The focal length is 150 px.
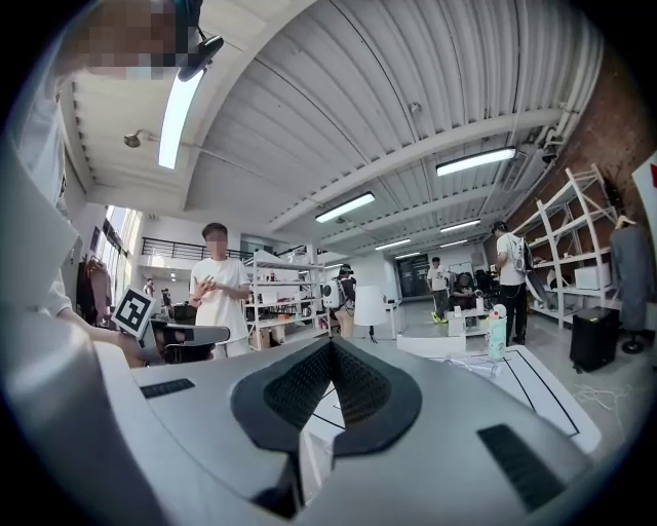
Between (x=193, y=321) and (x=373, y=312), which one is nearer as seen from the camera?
(x=373, y=312)

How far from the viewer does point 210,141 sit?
125.2 cm

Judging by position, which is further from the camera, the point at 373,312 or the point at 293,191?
the point at 293,191

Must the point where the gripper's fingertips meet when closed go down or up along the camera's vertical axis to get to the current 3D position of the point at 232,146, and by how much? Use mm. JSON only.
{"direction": "up", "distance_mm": 1444}

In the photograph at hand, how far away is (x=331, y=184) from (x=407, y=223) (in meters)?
2.869

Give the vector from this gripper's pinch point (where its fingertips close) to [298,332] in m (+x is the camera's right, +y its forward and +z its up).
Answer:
(-0.846, 3.555, -1.734)

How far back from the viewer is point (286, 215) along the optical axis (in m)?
3.119

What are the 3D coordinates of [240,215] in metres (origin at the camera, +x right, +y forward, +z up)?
(-1.963, 2.978, 0.996)

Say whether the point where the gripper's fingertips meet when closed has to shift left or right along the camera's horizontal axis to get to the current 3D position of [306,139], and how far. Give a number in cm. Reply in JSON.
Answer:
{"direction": "left", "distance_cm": 29.8}

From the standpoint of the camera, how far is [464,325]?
6.836ft

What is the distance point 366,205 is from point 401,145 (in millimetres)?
1604

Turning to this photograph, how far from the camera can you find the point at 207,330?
19.4cm

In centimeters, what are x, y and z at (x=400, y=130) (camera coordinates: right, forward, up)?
(83.7, 146.2, 159.1)

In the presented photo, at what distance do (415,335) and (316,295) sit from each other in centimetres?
260.6

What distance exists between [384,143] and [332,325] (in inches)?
170.83

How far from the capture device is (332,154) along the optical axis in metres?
1.829

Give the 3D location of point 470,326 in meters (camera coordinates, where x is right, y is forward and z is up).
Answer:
(2.573, 2.179, -1.201)

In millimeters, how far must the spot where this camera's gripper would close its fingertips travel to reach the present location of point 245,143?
2216

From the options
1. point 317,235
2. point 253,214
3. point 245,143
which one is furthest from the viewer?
point 317,235

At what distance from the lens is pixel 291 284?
331.4 centimetres

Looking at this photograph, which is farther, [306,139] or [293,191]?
[293,191]

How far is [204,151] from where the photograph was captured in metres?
1.168

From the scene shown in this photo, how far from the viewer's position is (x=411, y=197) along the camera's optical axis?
9.754ft

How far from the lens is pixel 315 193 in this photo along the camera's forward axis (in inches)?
103.75

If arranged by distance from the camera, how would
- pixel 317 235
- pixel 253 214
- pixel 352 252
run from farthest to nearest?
pixel 352 252 → pixel 317 235 → pixel 253 214

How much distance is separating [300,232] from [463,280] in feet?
14.889

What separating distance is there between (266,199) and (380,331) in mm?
3982
